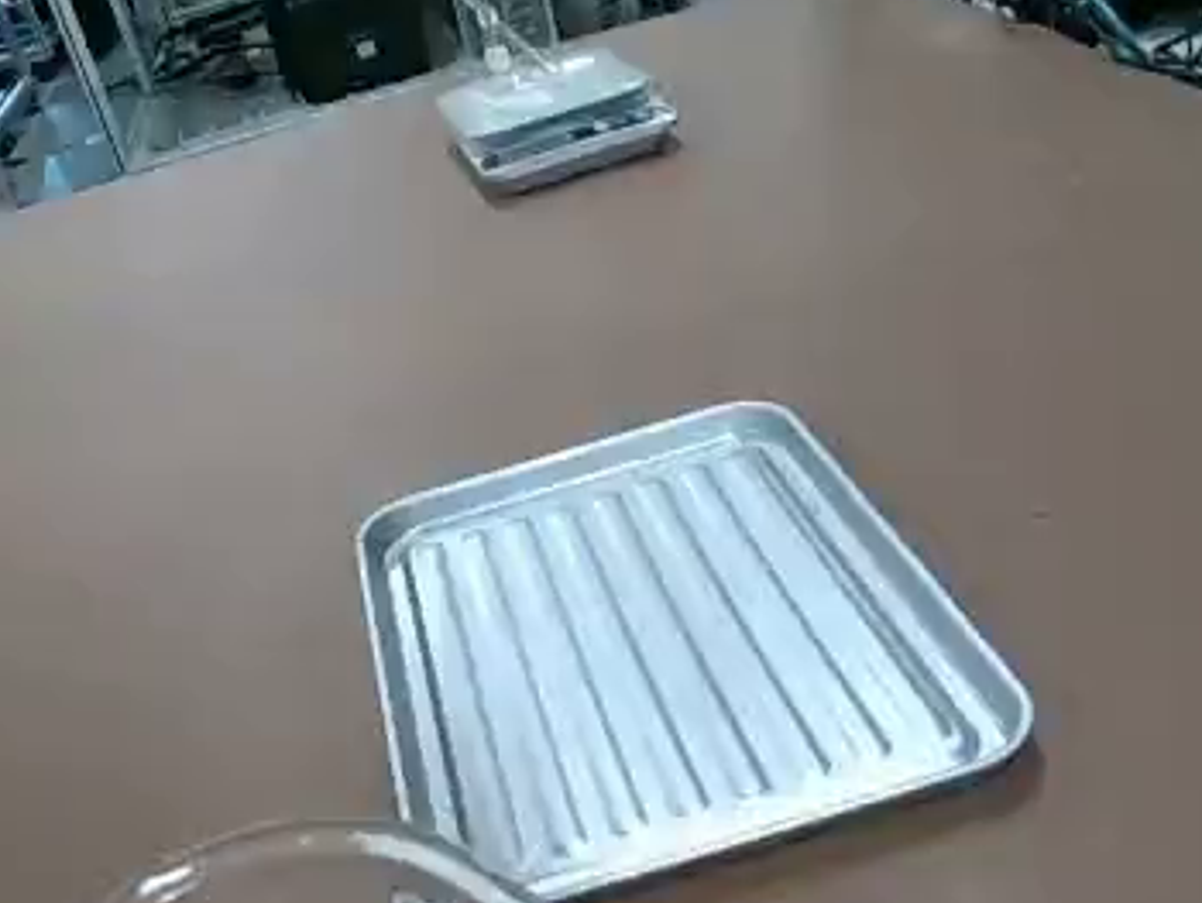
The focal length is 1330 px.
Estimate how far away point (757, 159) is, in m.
0.897
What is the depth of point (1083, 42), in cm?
94.9
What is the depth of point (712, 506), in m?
0.548
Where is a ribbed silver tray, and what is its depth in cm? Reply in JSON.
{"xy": [661, 643], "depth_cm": 48.2}
